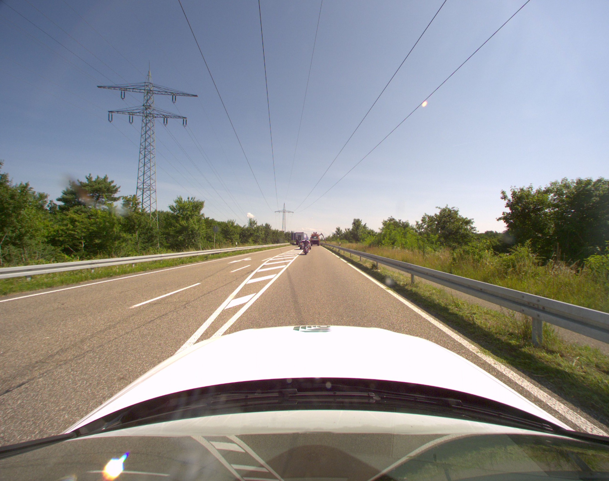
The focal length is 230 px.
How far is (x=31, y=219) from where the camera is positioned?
1293 centimetres

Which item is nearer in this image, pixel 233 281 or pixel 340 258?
pixel 233 281

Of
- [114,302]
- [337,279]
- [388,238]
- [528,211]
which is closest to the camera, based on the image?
[114,302]

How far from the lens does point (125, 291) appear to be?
22.8 ft

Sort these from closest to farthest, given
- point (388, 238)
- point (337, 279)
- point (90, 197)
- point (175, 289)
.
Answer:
point (175, 289)
point (337, 279)
point (388, 238)
point (90, 197)

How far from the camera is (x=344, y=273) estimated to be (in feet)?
33.0

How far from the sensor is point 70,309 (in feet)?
16.9

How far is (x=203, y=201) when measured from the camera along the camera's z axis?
77.7 feet

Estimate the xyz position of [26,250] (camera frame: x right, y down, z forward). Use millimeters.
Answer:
(-15872, 621, 12829)

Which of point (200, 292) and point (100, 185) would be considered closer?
point (200, 292)

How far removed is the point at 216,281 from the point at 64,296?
4.03 meters

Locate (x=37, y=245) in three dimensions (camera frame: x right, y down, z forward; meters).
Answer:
(-15.73, 0.37, 13.24)

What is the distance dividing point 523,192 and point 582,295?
14.8m

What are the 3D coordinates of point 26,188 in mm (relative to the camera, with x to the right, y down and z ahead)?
(-13778, -2466, 11134)

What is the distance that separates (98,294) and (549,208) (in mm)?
23939

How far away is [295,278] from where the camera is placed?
904cm

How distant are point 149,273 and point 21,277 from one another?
3976 millimetres

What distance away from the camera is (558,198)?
13.0 m

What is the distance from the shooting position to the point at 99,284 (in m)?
8.19

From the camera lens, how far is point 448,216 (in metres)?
25.0

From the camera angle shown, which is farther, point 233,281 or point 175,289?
point 233,281

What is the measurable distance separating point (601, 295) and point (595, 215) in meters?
12.2

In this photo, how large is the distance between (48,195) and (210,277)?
57.4ft
